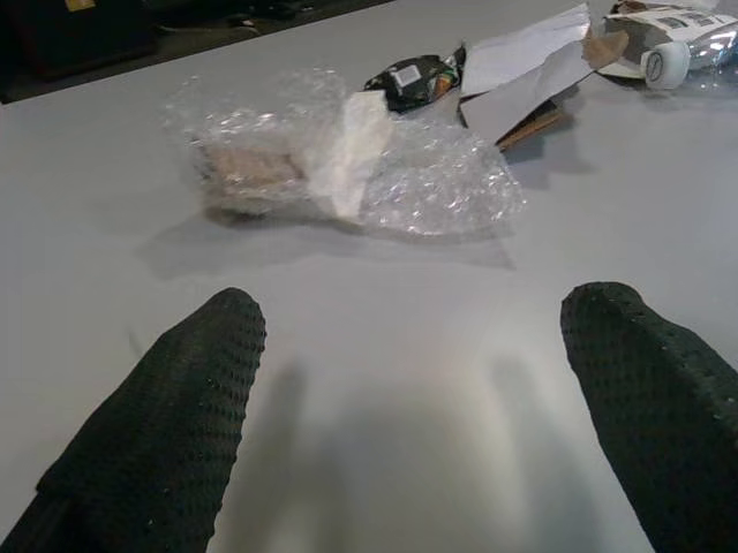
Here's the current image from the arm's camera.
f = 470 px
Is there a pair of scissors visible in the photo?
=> No, there is not.
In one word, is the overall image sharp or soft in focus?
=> Soft
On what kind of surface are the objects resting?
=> A plain, light-coloured tabletop.
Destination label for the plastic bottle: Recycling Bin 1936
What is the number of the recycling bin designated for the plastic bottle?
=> Bin 1936.
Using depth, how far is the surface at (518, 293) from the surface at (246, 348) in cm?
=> Somewhere around 13.2 cm.
